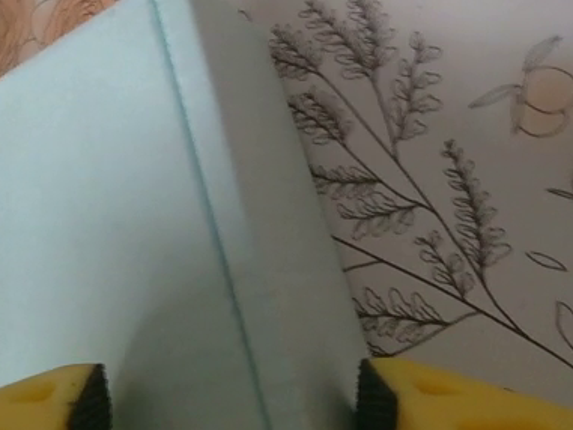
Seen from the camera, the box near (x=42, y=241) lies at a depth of 104 millimeters.
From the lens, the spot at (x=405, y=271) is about 121 millimeters away.
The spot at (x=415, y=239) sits 121 millimeters from the camera.
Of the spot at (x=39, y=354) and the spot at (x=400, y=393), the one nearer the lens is the spot at (x=400, y=393).
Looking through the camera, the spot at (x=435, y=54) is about 121 millimeters away.
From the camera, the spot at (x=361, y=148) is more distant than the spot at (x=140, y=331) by 31 millimeters.
